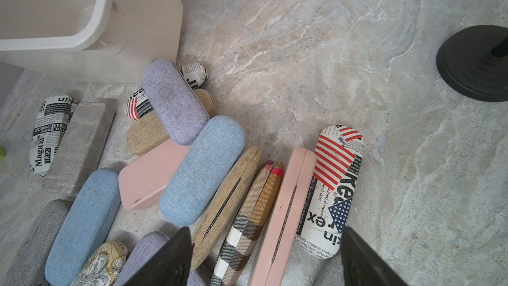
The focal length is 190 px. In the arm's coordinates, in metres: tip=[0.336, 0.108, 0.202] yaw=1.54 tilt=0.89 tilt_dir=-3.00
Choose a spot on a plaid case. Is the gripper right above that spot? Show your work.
Plaid case: pixel (249, 219)
Going straight down, the gripper lands at: (286, 225)
Gap right in the picture: about -0.043 m
Gap up in the picture: about 0.004 m
Picture right, in the arm's axes = (cos(yaw), sin(yaw)) = (cos(1.54), sin(1.54)) = (0.031, 1.000)
Picture up, in the arm's axes = (-sin(yaw), cos(yaw)) = (-1.000, 0.031)
Move = gap right * picture right + gap up * picture up = -0.043 * (0.031, 1.000) + 0.004 * (-1.000, 0.031) = (-0.005, -0.043) m
New position = tip + move = (0.336, 0.108) + (-0.005, -0.043) = (0.331, 0.065) m
Length of the move = sqrt((-0.005)^2 + (-0.043)^2) = 0.043 m
Lined up (within 0.02 m)? 0.043 >= 0.02, so no
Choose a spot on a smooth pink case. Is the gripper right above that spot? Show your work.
Smooth pink case: pixel (289, 205)
Going straight down, the gripper lands at: (286, 225)
Gap right in the picture: about 0.004 m
Gap up in the picture: about 0.018 m
Picture right, in the arm's axes = (cos(yaw), sin(yaw)) = (cos(1.54), sin(1.54)) = (0.031, 1.000)
Picture up, in the arm's axes = (-sin(yaw), cos(yaw)) = (-1.000, 0.031)
Move = gap right * picture right + gap up * picture up = 0.004 * (0.031, 1.000) + 0.018 * (-1.000, 0.031) = (-0.018, 0.005) m
New position = tip + move = (0.336, 0.108) + (-0.018, 0.005) = (0.318, 0.113) m
Length of the move = sqrt((-0.018)^2 + 0.005^2) = 0.019 m
Lined up (within 0.02 m)? 0.019 < 0.02, so yes
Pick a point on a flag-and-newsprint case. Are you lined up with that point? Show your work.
Flag-and-newsprint case: pixel (332, 190)
Going straight down, the gripper lands at: (286, 225)
Gap right in the picture: about 0.055 m
Gap up in the picture: about 0.035 m
Picture right, in the arm's axes = (cos(yaw), sin(yaw)) = (cos(1.54), sin(1.54)) = (0.031, 1.000)
Picture up, in the arm's axes = (-sin(yaw), cos(yaw)) = (-1.000, 0.031)
Move = gap right * picture right + gap up * picture up = 0.055 * (0.031, 1.000) + 0.035 * (-1.000, 0.031) = (-0.033, 0.056) m
New position = tip + move = (0.336, 0.108) + (-0.033, 0.056) = (0.303, 0.164) m
Length of the move = sqrt((-0.033)^2 + 0.056^2) = 0.065 m
Lined up (within 0.02 m)? 0.065 >= 0.02, so no
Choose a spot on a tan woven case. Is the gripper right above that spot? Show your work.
Tan woven case: pixel (227, 202)
Going straight down, the gripper lands at: (286, 225)
Gap right in the picture: about -0.072 m
Gap up in the picture: about 0.021 m
Picture right, in the arm's axes = (cos(yaw), sin(yaw)) = (cos(1.54), sin(1.54)) = (0.031, 1.000)
Picture up, in the arm's axes = (-sin(yaw), cos(yaw)) = (-1.000, 0.031)
Move = gap right * picture right + gap up * picture up = -0.072 * (0.031, 1.000) + 0.021 * (-1.000, 0.031) = (-0.023, -0.071) m
New position = tip + move = (0.336, 0.108) + (-0.023, -0.071) = (0.313, 0.037) m
Length of the move = sqrt((-0.023)^2 + (-0.071)^2) = 0.075 m
Lined up (within 0.02 m)? 0.075 >= 0.02, so no
